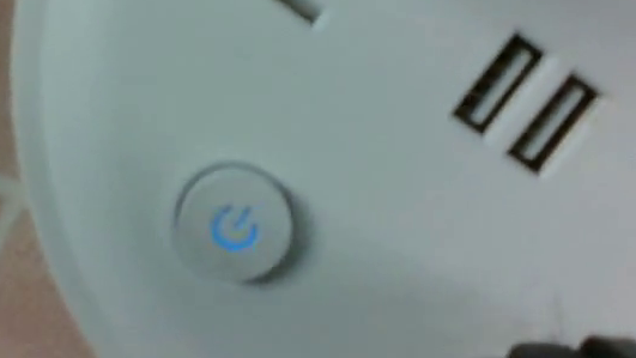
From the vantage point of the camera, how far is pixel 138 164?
0.149m

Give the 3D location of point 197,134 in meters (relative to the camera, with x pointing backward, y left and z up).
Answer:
(-0.148, 0.016, 0.006)

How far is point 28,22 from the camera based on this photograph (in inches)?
5.73

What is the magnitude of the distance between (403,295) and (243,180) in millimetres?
28

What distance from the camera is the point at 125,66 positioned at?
0.146 metres

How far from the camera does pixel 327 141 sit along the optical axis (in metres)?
0.150

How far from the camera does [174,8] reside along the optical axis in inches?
5.68

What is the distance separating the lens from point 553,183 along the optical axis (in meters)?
0.153

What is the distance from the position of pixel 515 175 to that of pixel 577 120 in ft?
0.035

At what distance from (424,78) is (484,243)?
25 mm

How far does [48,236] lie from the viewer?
0.153 m

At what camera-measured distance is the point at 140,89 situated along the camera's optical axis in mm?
146

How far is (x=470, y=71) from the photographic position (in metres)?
0.149

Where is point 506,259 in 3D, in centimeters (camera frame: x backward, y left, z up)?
(-15.5, -2.5, -1.1)

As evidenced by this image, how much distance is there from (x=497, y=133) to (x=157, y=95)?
0.151 feet

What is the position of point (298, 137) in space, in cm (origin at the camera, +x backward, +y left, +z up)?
(-14.9, 0.3, 0.6)

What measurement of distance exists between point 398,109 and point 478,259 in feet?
0.079
